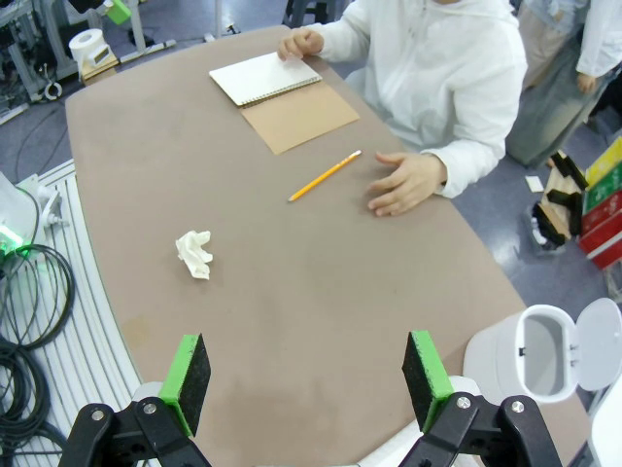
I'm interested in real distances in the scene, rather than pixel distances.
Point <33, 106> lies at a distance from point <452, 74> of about 2.41 m.
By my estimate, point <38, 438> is 0.45 m from the camera.
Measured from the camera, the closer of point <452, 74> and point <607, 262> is point <452, 74>.
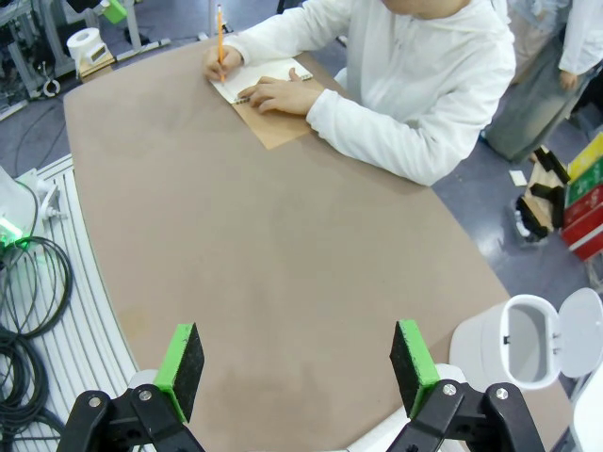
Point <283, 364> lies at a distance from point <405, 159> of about 0.40 m.
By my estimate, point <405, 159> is 0.58 m from the camera.
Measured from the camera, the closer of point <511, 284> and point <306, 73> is point <306, 73>.
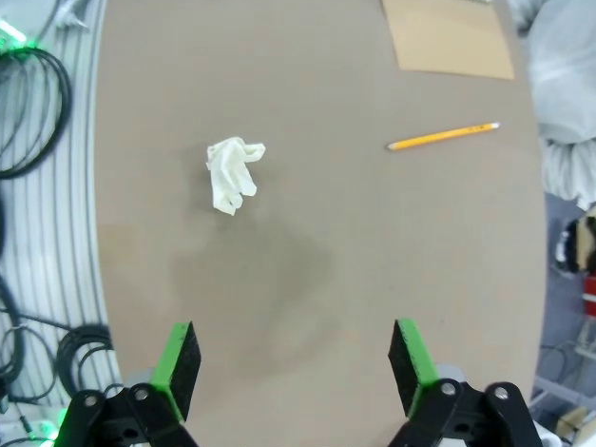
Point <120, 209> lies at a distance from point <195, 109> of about 0.13 m.
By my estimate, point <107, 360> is 0.44 m from the camera.
